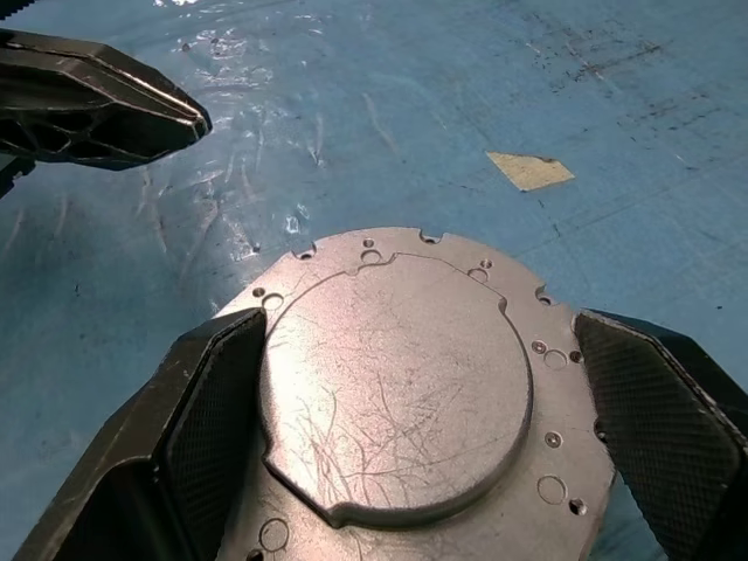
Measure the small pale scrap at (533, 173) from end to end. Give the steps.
Actual size: about 2.9 cm
Edges: (501, 170), (573, 177)
Size in the image = sqrt((573 - 501)^2 + (177 - 170)^2) = 72 px
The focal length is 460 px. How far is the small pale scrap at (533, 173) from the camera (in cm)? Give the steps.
Distance = focal length * actual size / size in the image = 460 * 2.9 / 72 = 18.5 cm
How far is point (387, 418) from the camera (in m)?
0.082
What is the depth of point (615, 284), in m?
0.156
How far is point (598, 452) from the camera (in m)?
0.082
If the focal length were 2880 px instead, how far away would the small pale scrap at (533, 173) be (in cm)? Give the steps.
Distance = focal length * actual size / size in the image = 2880 * 2.9 / 72 = 116.0 cm
